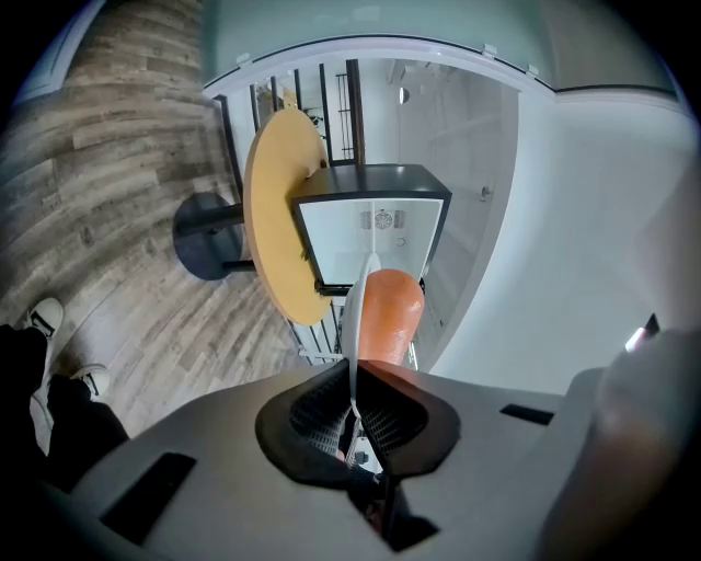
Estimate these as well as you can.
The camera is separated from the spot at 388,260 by 30in.
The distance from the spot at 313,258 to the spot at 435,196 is 17in.
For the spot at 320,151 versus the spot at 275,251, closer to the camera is the spot at 275,251.
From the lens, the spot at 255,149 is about 11in away.
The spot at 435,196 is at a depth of 15in.
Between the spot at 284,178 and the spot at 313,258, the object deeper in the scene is the spot at 313,258.
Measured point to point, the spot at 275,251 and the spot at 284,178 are 9in apart.
